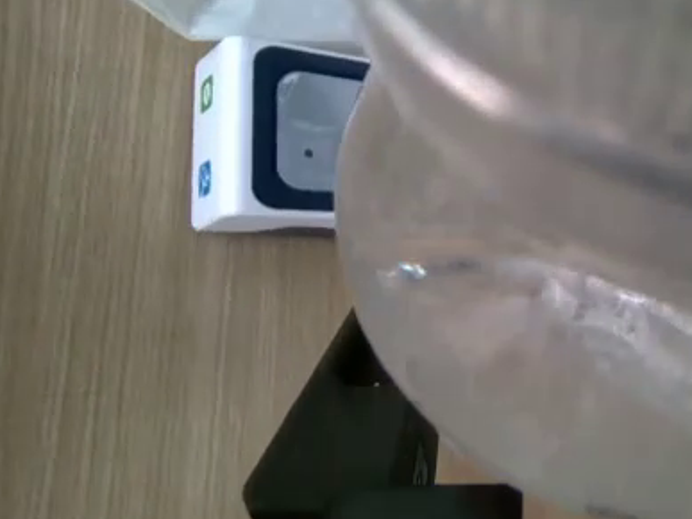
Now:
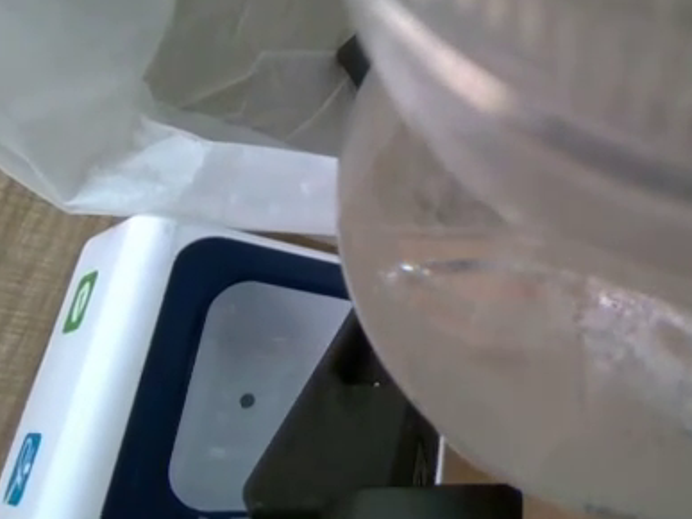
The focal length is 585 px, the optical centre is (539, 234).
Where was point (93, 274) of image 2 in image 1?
[210, 77]
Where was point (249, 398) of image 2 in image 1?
[310, 149]
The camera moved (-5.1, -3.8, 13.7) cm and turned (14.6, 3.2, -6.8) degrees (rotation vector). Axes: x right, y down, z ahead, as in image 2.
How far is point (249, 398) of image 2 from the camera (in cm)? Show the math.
Match in image 1: (310, 149)
Lens distortion: small
Corrected for the turn = (310, 149) rotated by (-14.6, -3.2, 6.8) degrees = (277, 269)
Parallax in y = 269 - 398 = -129 px
Pixels from centre = 269 - 234 = 35 px
Depth = (focal length · move down - pixels from centre · move ahead) / parallax = (585 · (-3.8) - 35 · 13.7) / (-129) = (-2223 - 479.5) / (-129) = -2702.5 / (-129) = 20.9 cm
